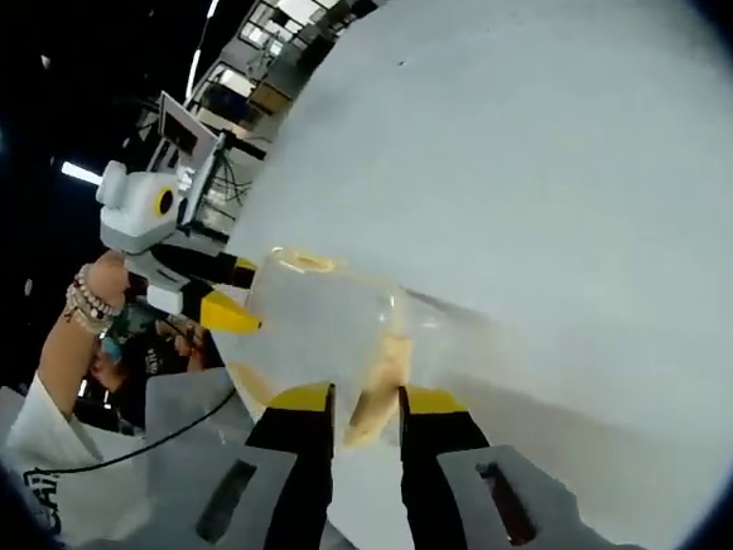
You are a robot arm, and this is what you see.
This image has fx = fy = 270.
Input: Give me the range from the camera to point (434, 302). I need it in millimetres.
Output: About 191 mm.
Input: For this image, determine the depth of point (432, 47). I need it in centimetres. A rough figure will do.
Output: About 29 cm.
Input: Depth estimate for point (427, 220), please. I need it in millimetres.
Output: About 218 mm.
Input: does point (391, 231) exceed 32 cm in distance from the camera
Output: No.
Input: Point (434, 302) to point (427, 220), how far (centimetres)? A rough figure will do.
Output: About 7 cm.
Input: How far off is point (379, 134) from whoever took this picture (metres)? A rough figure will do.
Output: About 0.31 m.
